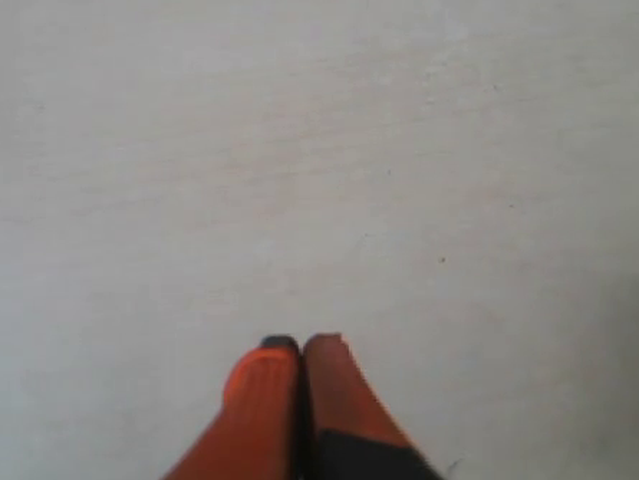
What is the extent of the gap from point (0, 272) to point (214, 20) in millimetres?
117

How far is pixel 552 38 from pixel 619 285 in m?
0.09

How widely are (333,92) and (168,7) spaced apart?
0.07m

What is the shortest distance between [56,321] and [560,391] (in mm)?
173

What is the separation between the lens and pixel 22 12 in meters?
0.25

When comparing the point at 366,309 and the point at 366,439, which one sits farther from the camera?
the point at 366,309

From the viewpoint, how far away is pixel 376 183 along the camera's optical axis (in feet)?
0.83

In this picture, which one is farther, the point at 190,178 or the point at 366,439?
the point at 190,178

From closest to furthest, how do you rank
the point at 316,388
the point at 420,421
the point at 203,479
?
the point at 203,479, the point at 316,388, the point at 420,421

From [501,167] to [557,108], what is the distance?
0.03 m

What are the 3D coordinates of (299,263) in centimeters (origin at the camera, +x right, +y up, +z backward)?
(-0.7, -0.8, -24.9)

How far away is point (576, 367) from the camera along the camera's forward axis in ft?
0.82

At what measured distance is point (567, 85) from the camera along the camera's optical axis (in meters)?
0.26

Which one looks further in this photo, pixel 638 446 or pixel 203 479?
pixel 638 446

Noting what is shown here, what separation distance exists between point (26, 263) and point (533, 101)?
0.624 ft

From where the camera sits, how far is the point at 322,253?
0.25 metres

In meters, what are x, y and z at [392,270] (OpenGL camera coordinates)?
(0.026, -0.011, -0.251)

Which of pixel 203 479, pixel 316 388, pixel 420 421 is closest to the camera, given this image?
pixel 203 479

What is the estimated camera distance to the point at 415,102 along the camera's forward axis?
25.9 centimetres

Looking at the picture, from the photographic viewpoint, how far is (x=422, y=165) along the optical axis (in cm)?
25.6

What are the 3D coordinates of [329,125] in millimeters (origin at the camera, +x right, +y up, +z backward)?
(4, 42, -256)

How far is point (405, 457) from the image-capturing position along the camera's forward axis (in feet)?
0.27

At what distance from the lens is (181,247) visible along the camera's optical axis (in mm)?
247
